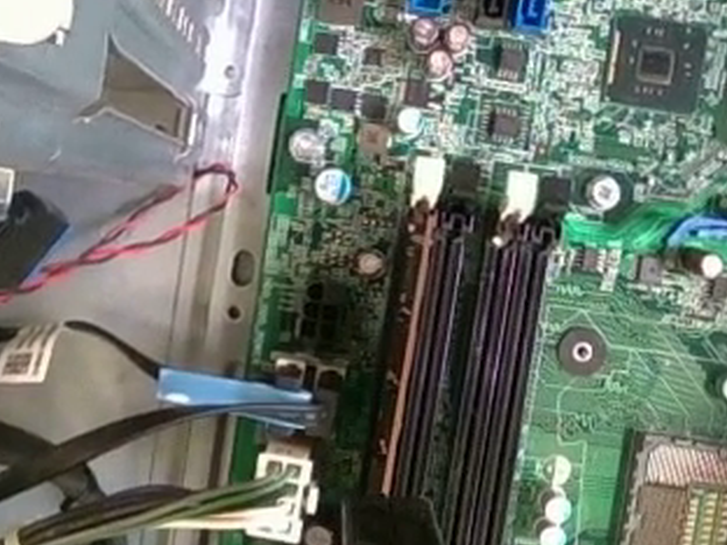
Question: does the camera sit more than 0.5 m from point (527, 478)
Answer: No

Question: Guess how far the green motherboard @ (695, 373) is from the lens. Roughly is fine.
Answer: 0.23 m

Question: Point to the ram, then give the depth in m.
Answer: (392, 348), 0.22 m

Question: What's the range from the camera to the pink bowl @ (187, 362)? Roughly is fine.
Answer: I'd need a view that shows the pink bowl, and this one doesn't.

